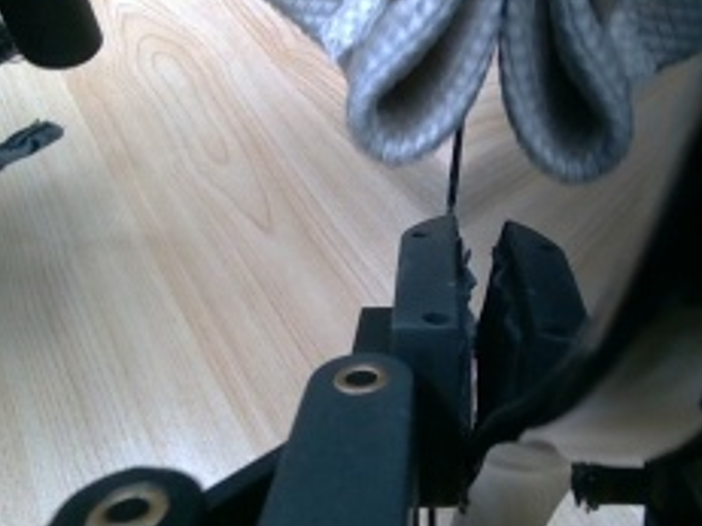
[request] Verify: point (430, 481) has smaller depth from the camera than the cloth seen at (457, 41). (yes/no)
[reply] Yes.
[request] Verify: point (284, 193) has smaller depth from the camera than point (253, 390). (yes/no)
[reply] No.
[request] Verify: point (34, 378) has smaller depth from the camera than point (168, 68). (yes/no)
[reply] Yes.
[request] How far is point (284, 193) to the cloth seen at (457, 41)?
[reply] 180mm.
[request] Find the distance between point (37, 132) and the camera.
[reply] 250mm.
[request] So how far away from us is point (10, 308) in this picture?
[reply] 268mm.
